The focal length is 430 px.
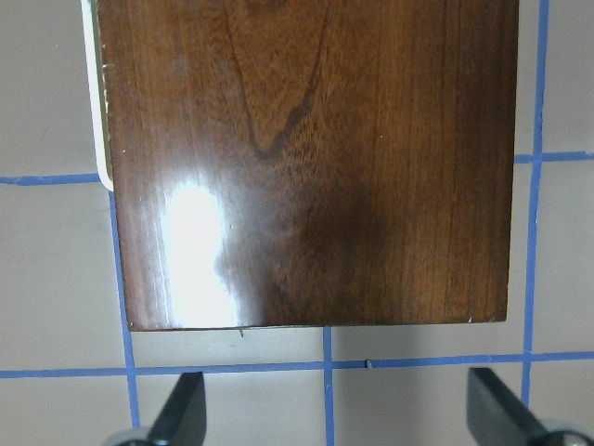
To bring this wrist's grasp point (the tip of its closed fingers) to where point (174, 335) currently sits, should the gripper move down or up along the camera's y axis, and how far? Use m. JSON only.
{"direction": "down", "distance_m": 0.080}

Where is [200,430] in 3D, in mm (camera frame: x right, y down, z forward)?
(-33, 68, 141)

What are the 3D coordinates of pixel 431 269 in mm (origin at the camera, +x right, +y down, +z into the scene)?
(91, 34, 302)

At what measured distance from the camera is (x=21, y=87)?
0.481 meters

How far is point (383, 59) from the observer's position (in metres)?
0.285

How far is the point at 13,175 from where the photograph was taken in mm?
497

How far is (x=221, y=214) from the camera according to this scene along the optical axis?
300mm

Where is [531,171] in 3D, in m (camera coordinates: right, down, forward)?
(0.261, -0.058, 0.487)

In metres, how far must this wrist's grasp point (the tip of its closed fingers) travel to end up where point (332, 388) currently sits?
0.399

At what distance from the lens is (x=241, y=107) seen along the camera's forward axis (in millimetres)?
291

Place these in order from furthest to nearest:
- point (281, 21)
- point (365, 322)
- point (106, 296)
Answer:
point (106, 296)
point (365, 322)
point (281, 21)

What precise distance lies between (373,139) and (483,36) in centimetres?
9.7

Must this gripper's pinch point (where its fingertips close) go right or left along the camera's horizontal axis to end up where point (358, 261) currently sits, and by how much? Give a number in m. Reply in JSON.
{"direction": "right", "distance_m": 0.029}

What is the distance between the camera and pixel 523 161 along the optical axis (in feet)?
1.592

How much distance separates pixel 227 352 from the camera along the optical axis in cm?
52.5

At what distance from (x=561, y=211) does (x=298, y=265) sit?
36.0 centimetres

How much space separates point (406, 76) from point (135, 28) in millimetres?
183

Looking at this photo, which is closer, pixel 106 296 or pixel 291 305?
pixel 291 305

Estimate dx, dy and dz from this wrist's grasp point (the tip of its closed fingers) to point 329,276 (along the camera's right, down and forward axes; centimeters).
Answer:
(0.9, -2.0, 14.4)

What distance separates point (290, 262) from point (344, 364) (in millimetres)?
272

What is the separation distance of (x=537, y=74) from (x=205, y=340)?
489mm

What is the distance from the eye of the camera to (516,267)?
0.505 m

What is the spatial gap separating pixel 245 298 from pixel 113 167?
0.426 feet

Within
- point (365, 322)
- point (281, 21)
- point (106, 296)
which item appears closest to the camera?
point (281, 21)

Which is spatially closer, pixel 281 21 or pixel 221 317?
pixel 281 21

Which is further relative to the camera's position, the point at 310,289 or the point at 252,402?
the point at 252,402

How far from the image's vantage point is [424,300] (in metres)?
0.305
